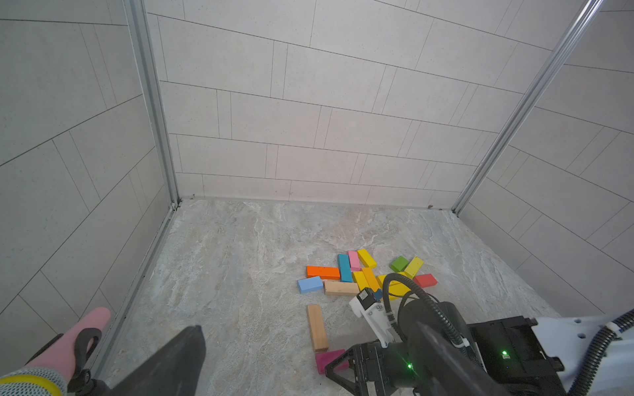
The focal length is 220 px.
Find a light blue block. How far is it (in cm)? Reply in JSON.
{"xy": [311, 283], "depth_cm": 53.6}
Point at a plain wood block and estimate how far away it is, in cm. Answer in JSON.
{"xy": [335, 287], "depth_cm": 54.0}
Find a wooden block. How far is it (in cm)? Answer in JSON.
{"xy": [315, 319], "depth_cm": 47.2}
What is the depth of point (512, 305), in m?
0.61
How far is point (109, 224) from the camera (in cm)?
43.2
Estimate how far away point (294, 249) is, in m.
0.62
